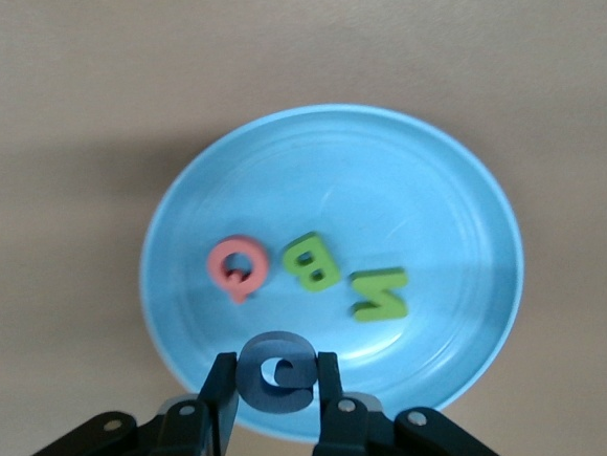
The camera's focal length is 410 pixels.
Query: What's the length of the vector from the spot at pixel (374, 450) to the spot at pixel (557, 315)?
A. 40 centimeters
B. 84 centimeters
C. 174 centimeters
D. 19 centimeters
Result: D.
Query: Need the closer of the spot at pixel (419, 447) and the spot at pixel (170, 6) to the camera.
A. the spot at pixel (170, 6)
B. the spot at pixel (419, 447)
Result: B.
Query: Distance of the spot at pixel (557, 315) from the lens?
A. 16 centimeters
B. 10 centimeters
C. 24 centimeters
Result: C.
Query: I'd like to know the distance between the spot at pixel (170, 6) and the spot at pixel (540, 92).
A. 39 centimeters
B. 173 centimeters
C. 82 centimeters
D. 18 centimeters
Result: D.
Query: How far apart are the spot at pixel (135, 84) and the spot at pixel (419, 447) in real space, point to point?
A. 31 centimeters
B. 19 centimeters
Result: B.
